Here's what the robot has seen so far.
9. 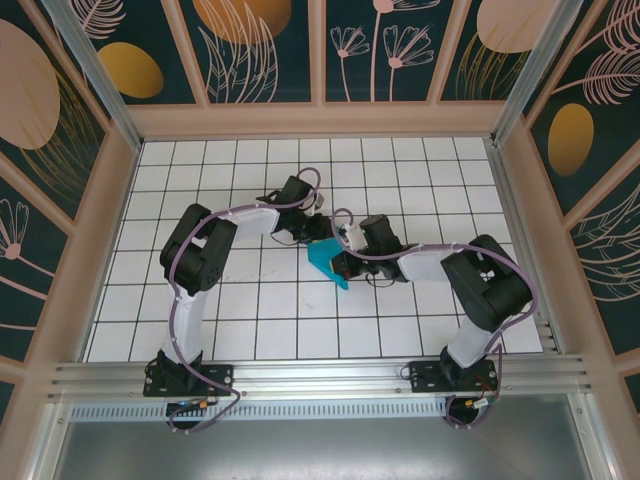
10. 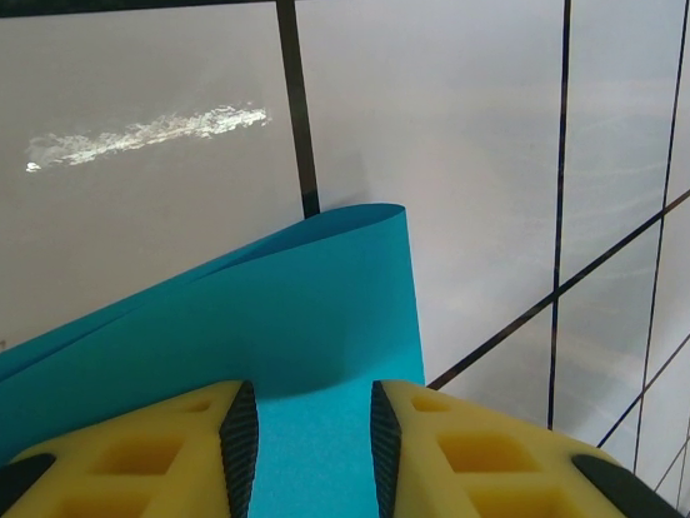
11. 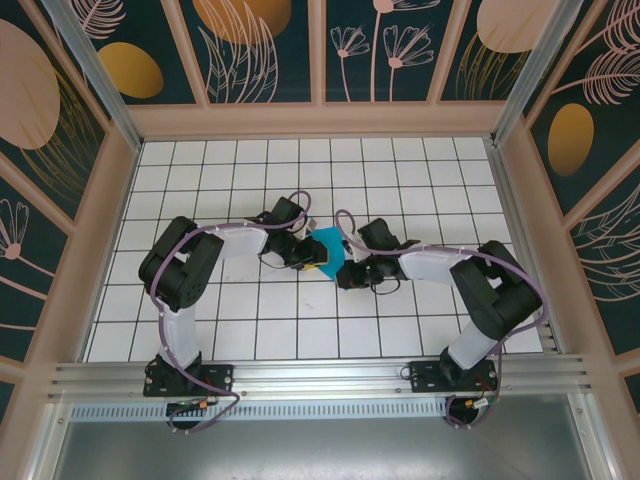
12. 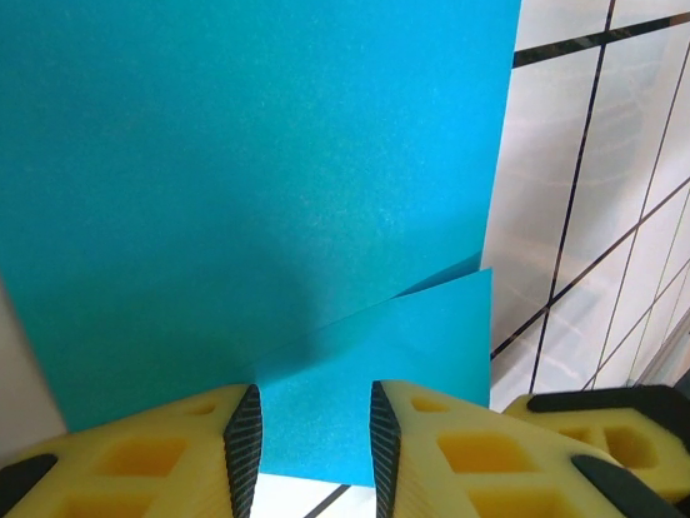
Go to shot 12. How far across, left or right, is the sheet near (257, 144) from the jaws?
left: 0.3 inches

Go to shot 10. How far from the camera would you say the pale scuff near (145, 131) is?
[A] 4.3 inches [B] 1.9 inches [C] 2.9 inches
[C] 2.9 inches

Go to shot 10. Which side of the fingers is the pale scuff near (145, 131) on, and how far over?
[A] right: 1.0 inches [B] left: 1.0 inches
[B] left: 1.0 inches

